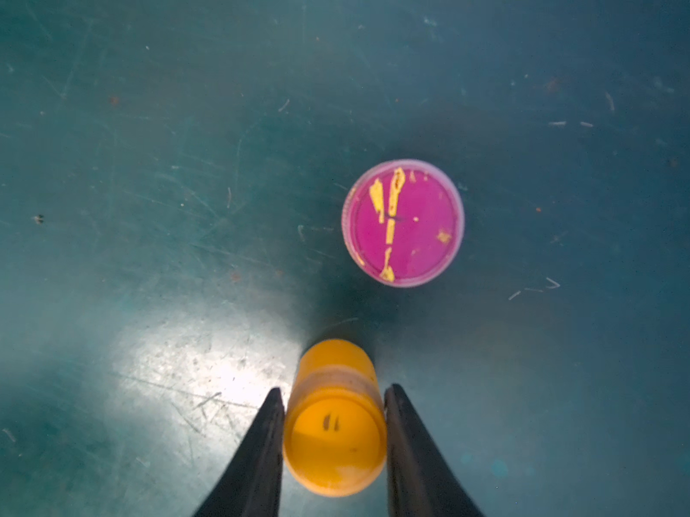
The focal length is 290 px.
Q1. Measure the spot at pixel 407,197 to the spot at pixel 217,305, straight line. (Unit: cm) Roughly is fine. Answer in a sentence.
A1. The direct distance between the spot at pixel 407,197 and the spot at pixel 217,305 works out to 9 centimeters.

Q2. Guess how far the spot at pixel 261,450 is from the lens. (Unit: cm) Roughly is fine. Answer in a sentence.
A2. The estimated depth of the spot at pixel 261,450 from the camera is 7 centimeters.

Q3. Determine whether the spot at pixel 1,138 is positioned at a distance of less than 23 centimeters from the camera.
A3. yes

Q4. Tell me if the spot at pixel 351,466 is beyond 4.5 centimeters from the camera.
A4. yes

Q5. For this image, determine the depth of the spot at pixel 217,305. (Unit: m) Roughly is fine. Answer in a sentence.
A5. The range from the camera to the spot at pixel 217,305 is 0.12 meters.

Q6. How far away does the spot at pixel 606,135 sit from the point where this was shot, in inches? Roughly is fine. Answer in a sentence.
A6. Measured from the camera, the spot at pixel 606,135 is 5 inches away.

